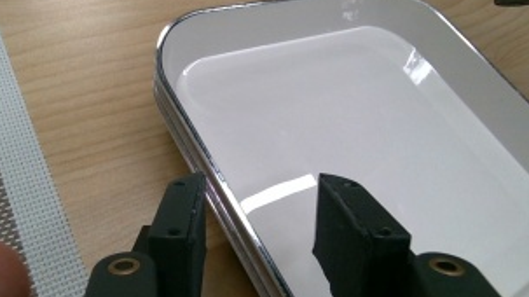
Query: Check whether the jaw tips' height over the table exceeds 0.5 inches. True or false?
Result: true
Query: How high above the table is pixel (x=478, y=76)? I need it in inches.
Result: 0.9
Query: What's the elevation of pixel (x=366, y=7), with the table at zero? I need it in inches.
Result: 0.9
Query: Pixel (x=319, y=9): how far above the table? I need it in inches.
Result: 1.0
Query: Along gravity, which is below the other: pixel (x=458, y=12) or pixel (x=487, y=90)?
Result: pixel (x=458, y=12)
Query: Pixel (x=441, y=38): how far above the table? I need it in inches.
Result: 0.9
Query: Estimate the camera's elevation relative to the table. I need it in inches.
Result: 4.9
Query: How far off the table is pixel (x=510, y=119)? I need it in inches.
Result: 0.7
